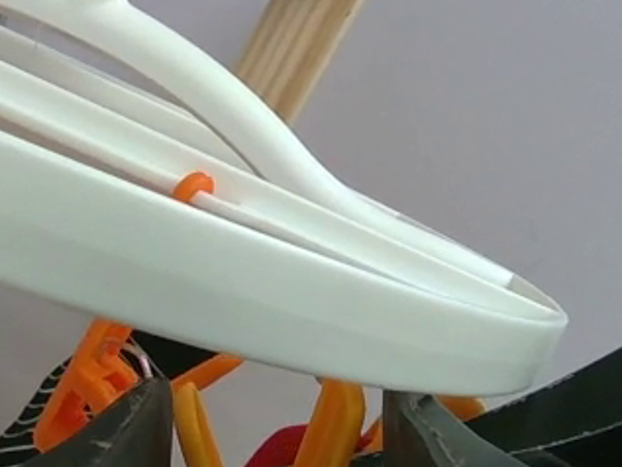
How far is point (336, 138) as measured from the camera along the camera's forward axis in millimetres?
554

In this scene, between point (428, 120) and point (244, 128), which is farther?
point (428, 120)

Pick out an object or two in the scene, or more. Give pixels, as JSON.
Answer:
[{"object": "black striped sock", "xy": [18, 438]}]

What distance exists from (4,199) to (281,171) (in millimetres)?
78

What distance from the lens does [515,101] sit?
53.0 cm

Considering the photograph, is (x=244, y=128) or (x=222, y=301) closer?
(x=222, y=301)

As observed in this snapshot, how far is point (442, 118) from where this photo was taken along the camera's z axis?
0.540 meters

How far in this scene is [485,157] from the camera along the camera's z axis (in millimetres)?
536

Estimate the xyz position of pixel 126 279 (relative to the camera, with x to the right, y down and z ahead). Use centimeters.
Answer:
(-2.3, 0.6, 9.3)

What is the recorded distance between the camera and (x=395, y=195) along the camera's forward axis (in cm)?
54.9

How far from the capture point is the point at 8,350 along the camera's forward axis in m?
0.621

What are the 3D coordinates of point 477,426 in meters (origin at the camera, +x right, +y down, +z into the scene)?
(0.037, 0.043, 0.169)

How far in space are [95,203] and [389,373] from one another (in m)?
0.055

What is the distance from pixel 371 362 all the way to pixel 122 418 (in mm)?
39

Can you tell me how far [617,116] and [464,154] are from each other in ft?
0.327

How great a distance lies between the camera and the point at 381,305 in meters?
0.115

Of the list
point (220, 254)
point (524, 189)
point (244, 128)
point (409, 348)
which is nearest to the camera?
point (220, 254)

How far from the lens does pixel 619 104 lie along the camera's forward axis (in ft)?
1.697
